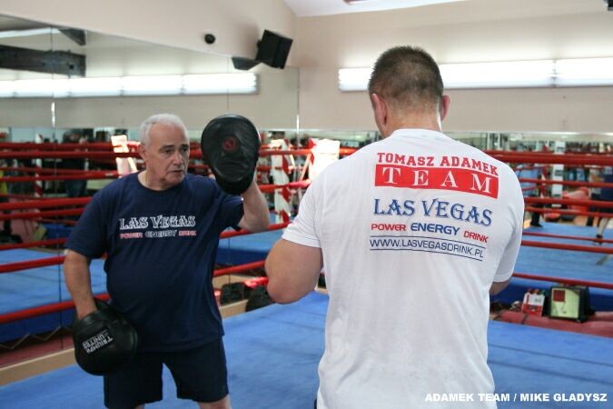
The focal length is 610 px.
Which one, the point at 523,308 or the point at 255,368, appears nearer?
the point at 255,368

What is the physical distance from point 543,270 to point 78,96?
400cm

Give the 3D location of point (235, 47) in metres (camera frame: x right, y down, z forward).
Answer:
(-0.62, -1.36, 5.27)

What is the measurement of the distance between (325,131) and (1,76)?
322cm

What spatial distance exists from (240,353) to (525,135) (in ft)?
11.3

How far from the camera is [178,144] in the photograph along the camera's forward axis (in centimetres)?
208

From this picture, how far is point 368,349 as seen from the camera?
1168mm

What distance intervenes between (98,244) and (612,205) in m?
3.22

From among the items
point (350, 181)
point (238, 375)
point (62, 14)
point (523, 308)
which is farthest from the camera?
point (523, 308)

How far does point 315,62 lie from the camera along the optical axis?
19.7ft

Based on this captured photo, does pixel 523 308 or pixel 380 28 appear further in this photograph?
pixel 380 28

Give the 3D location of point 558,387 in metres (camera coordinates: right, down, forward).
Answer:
(1.17, 0.85, 2.81)

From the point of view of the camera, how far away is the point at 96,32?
13.1ft

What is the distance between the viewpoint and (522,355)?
10.6ft

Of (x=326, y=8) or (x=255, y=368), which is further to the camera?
(x=326, y=8)

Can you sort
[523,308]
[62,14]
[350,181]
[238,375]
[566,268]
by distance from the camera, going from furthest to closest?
[566,268] > [523,308] > [62,14] > [238,375] > [350,181]

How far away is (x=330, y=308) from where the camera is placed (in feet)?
4.08

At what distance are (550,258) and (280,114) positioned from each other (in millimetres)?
3000

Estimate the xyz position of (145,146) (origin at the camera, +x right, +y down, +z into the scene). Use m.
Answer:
(-0.55, -0.20, 2.08)

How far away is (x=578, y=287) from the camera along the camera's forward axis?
446 centimetres

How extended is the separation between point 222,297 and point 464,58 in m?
2.90

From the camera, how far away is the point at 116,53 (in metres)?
4.25

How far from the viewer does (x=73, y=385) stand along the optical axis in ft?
9.11
